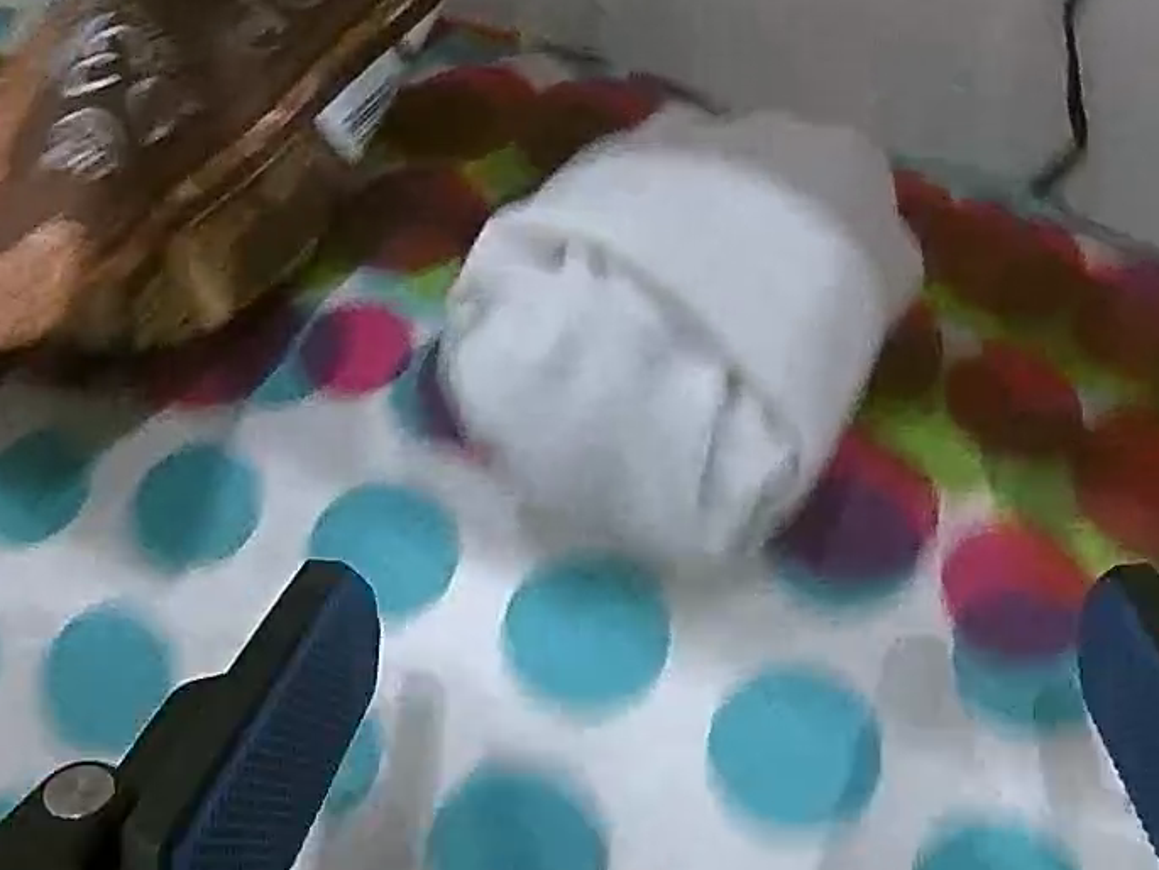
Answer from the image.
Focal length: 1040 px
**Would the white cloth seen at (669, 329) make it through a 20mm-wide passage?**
No

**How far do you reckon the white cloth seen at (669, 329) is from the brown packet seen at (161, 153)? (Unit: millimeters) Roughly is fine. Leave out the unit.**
90

